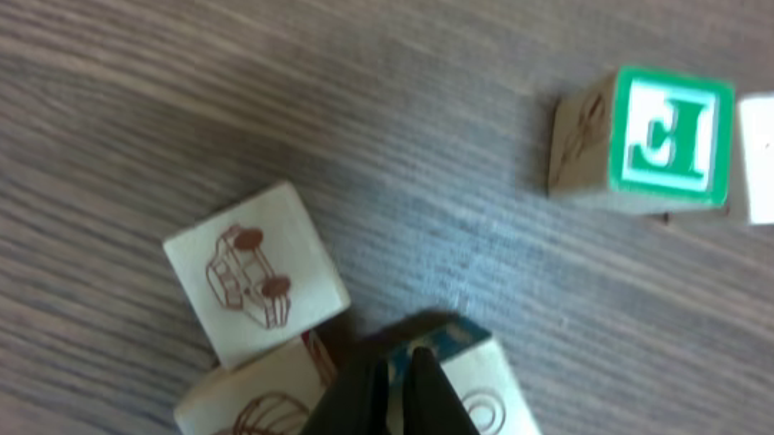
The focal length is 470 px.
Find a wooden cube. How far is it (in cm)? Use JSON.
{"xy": [255, 271], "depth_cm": 9.9}
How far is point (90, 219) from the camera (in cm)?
12.6
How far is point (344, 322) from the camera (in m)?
0.13
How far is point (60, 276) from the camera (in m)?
0.12
